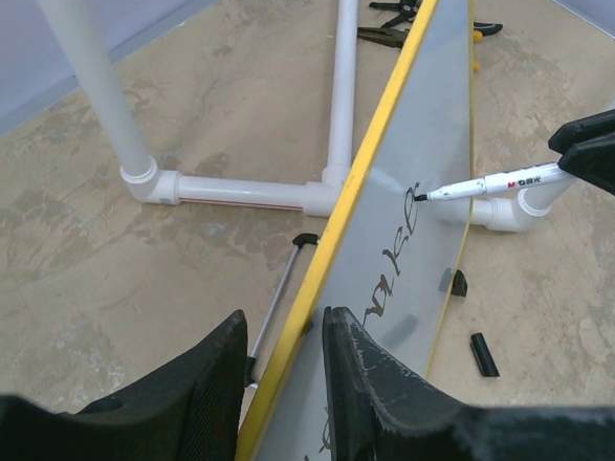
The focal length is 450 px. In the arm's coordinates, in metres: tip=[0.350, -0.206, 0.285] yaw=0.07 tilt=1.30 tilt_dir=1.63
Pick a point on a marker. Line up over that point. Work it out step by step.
Marker: at (543, 174)
Spot straight below the gripper: (292, 315)
Offset right in the picture: about 0.118 m
Offset up in the picture: about 0.080 m
Picture right, in the arm's axes = (cos(yaw), sin(yaw)) = (cos(0.07), sin(0.07)) = (0.998, 0.070)
Picture up, in the arm's axes = (-sin(yaw), cos(yaw)) = (-0.070, 0.998)
Move = offset right * picture right + offset up * picture up = 0.118 * (0.998, 0.070) + 0.080 * (-0.070, 0.998) = (0.112, 0.088) m
Target = tip + move = (0.350, -0.206) + (0.112, 0.088) = (0.462, -0.118) m
Length of the move = sqrt(0.112^2 + 0.088^2) = 0.142 m
Already lined up (within 0.02 m)? 0.142 >= 0.02, so no
